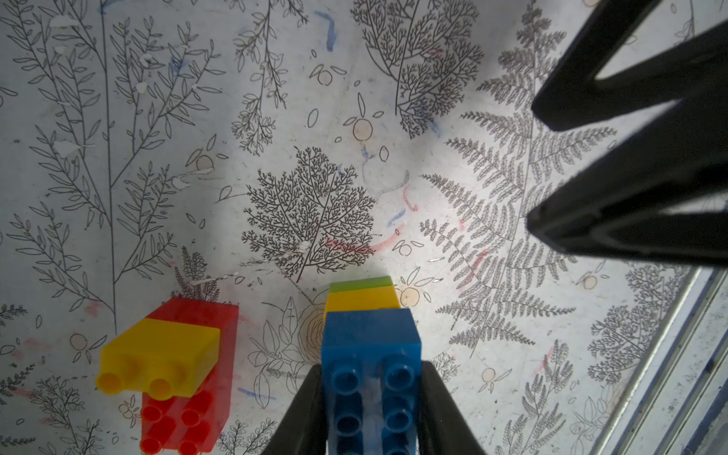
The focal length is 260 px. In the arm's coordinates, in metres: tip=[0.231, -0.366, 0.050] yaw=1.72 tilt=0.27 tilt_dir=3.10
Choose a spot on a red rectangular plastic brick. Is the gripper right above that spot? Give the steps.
Red rectangular plastic brick: pixel (183, 424)
Where the gripper would land: (369, 374)
Error right in the picture ~ -0.086 m
Error up in the picture ~ -0.038 m
Picture right, in the arm's axes = (cos(yaw), sin(yaw)) = (cos(1.72), sin(1.72)) = (-0.149, 0.989)
Picture up, in the arm's axes = (-sin(yaw), cos(yaw)) = (-0.989, -0.149)
Move = error right * picture right + error up * picture up = -0.086 * (-0.149, 0.989) + (-0.038) * (-0.989, -0.149) = (0.050, -0.079) m
Target = tip + move = (0.231, -0.366) + (0.050, -0.079) = (0.281, -0.445) m
Length of the move = sqrt(0.050**2 + (-0.079)**2) = 0.093 m
Lined up (within 0.02 m)? 0.093 >= 0.02, so no
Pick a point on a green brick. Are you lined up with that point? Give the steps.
Green brick: pixel (377, 281)
Where the gripper would land: (369, 374)
Error right in the picture ~ 0.006 m
Error up in the picture ~ 0.019 m
Picture right, in the arm's axes = (cos(yaw), sin(yaw)) = (cos(1.72), sin(1.72)) = (-0.149, 0.989)
Picture up, in the arm's axes = (-sin(yaw), cos(yaw)) = (-0.989, -0.149)
Move = error right * picture right + error up * picture up = 0.006 * (-0.149, 0.989) + 0.019 * (-0.989, -0.149) = (-0.020, 0.003) m
Target = tip + move = (0.231, -0.366) + (-0.020, 0.003) = (0.211, -0.363) m
Length of the move = sqrt((-0.020)**2 + 0.003**2) = 0.02022 m
Lined up (within 0.02 m)? 0.02022 >= 0.02, so no
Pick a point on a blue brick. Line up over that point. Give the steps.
Blue brick: pixel (372, 345)
Where the gripper would land: (369, 374)
Error right in the picture ~ 0.000 m
Error up in the picture ~ 0.020 m
Picture right, in the arm's axes = (cos(yaw), sin(yaw)) = (cos(1.72), sin(1.72)) = (-0.149, 0.989)
Picture up, in the arm's axes = (-sin(yaw), cos(yaw)) = (-0.989, -0.149)
Move = error right * picture right + error up * picture up = 0.000 * (-0.149, 0.989) + 0.020 * (-0.989, -0.149) = (-0.020, -0.003) m
Target = tip + move = (0.231, -0.366) + (-0.020, -0.003) = (0.211, -0.369) m
Length of the move = sqrt((-0.020)**2 + (-0.003)**2) = 0.02022 m
Lined up before the move (within 0.02 m)? 0.02022 >= 0.02, so no
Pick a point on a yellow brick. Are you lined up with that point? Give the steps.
Yellow brick: pixel (160, 359)
Where the gripper would land: (369, 374)
Error right in the picture ~ -0.075 m
Error up in the picture ~ 0.008 m
Picture right, in the arm's axes = (cos(yaw), sin(yaw)) = (cos(1.72), sin(1.72)) = (-0.149, 0.989)
Picture up, in the arm's axes = (-sin(yaw), cos(yaw)) = (-0.989, -0.149)
Move = error right * picture right + error up * picture up = -0.075 * (-0.149, 0.989) + 0.008 * (-0.989, -0.149) = (0.003, -0.075) m
Target = tip + move = (0.231, -0.366) + (0.003, -0.075) = (0.234, -0.441) m
Length of the move = sqrt(0.003**2 + (-0.075)**2) = 0.075 m
Lined up (within 0.02 m)? 0.075 >= 0.02, so no
